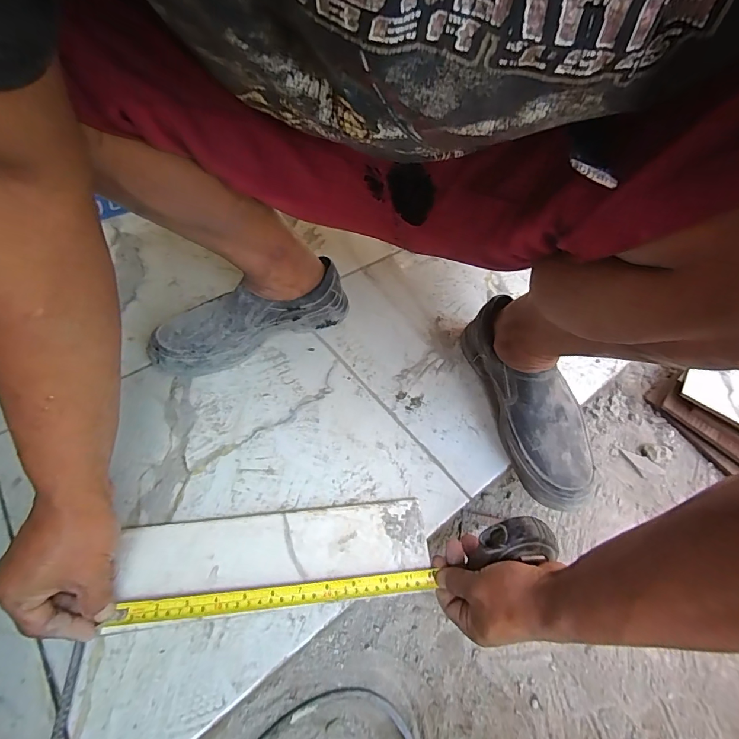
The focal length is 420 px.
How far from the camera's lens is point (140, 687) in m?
0.369

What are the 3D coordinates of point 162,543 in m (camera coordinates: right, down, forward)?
(-0.207, 0.175, 0.431)

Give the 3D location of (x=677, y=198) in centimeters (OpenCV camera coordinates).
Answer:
(13.0, -7.2, 17.4)

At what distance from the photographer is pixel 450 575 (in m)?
0.400

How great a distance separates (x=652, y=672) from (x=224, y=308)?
25.76 inches

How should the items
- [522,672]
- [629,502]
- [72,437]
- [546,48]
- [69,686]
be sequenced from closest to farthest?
[546,48] → [72,437] → [69,686] → [522,672] → [629,502]

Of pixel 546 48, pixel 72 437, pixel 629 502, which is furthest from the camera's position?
pixel 629 502

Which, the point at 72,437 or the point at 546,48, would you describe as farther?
the point at 72,437

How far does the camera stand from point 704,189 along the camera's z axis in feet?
0.544

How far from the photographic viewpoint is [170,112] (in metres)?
0.293

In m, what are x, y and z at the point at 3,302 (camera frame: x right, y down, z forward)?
(-0.225, -0.041, 0.265)

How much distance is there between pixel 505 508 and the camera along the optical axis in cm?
53.7

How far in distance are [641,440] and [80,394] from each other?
692 millimetres

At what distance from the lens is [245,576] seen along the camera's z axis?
41.4cm

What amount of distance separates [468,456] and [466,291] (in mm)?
308

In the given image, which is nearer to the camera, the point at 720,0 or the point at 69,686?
the point at 720,0

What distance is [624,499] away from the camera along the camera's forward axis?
1.858 ft

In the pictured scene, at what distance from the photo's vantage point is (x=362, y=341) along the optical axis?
0.623 metres

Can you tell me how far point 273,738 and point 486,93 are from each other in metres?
0.513

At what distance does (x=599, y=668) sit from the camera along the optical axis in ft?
1.478

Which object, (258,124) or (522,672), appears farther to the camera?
(522,672)

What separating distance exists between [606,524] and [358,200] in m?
0.499

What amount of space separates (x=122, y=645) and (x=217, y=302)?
39.8 cm
